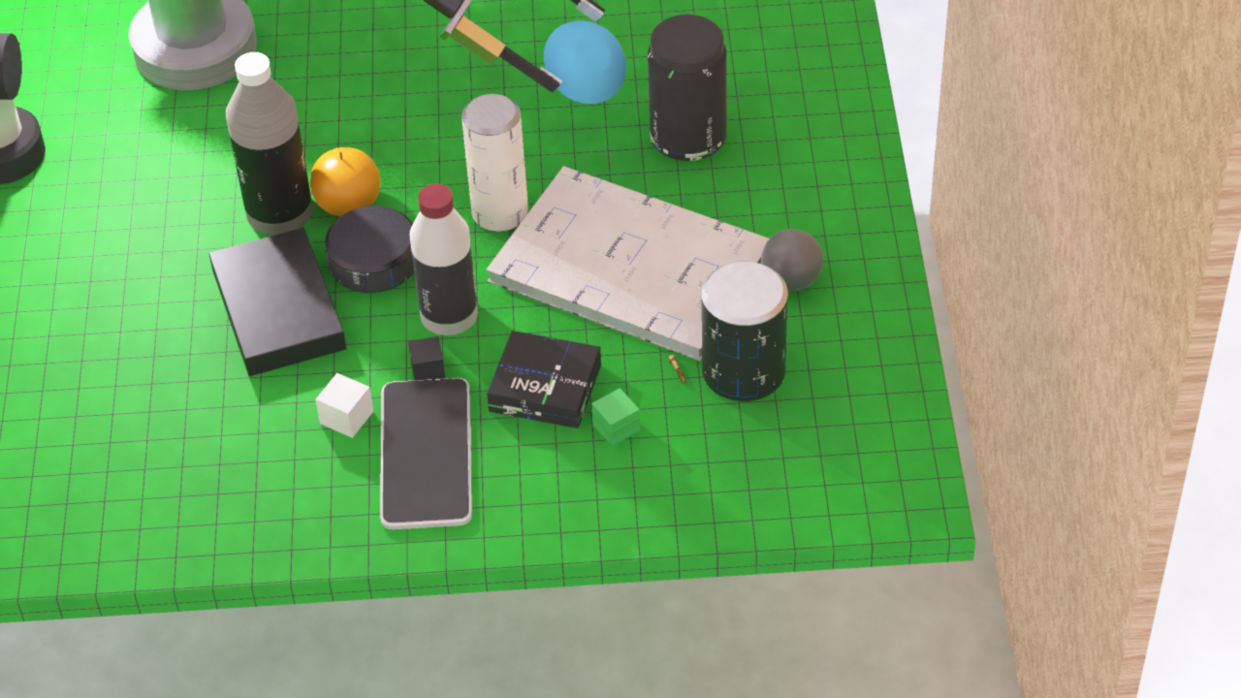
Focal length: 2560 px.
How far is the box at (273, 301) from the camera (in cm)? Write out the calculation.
Physical size ~ 9.1 cm
Opposite edges: (229, 317), (324, 285)
Size in pixels = sqrt((324 - 229)**2 + (317 - 285)**2) = 100 px
Depth = focal length * physical size / size in pixels = 2560 * 9.1 / 100 = 233.0 cm
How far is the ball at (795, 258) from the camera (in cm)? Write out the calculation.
Physical size ~ 5.5 cm
Opposite edges: (773, 236), (816, 279)
Size in pixels = sqrt((816 - 773)**2 + (279 - 236)**2) = 61 px
Depth = focal length * physical size / size in pixels = 2560 * 5.5 / 61 = 230.8 cm
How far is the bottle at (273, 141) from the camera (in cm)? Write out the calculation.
Physical size ~ 6.2 cm
Opposite edges: (233, 149), (301, 136)
Size in pixels = sqrt((301 - 233)**2 + (149 - 136)**2) = 69 px
Depth = focal length * physical size / size in pixels = 2560 * 6.2 / 69 = 230.0 cm
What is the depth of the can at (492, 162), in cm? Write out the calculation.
Physical size ~ 5.1 cm
Opposite edges: (468, 165), (524, 160)
Size in pixels = sqrt((524 - 468)**2 + (165 - 160)**2) = 56 px
Depth = focal length * physical size / size in pixels = 2560 * 5.1 / 56 = 233.1 cm
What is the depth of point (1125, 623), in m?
2.263
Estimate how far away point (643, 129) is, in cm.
248.6
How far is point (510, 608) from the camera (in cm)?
295.0
